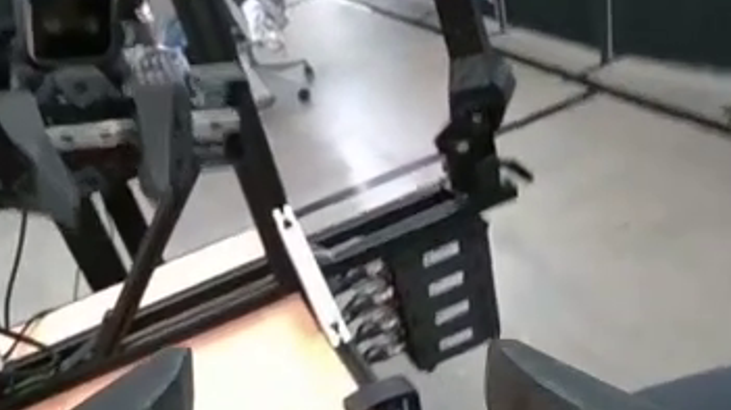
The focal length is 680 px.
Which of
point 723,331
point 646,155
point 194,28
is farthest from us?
point 646,155

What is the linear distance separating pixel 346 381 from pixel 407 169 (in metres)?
2.22

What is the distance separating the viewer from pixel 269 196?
0.70m

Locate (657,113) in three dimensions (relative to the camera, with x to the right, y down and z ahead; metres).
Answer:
(1.094, -0.343, 2.762)

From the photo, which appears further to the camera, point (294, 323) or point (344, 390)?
point (294, 323)

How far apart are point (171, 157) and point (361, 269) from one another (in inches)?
18.55

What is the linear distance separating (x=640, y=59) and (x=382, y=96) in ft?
3.86

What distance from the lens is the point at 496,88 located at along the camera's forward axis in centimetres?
75.6

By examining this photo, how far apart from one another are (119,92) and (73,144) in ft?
0.12

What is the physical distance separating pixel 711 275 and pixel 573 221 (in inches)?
17.68

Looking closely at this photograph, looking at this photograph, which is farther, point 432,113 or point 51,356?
point 432,113

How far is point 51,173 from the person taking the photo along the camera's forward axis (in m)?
0.29

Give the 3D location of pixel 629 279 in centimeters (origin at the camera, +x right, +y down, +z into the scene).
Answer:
(71.9, 21.1, 196.3)

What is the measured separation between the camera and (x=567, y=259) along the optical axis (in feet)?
6.86

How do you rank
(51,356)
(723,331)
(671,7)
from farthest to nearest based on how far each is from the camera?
(671,7) > (723,331) > (51,356)

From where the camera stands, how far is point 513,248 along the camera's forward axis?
2.20 meters

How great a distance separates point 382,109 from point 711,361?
2.07 metres

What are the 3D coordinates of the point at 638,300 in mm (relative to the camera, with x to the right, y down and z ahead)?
(711, 257, 1881)

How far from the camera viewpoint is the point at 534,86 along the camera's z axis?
324.4 centimetres

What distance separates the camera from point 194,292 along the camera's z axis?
0.77 m

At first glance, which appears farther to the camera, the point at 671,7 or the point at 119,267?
the point at 671,7

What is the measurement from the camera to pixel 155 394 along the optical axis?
8.0 centimetres

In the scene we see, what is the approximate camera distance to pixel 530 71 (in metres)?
3.40
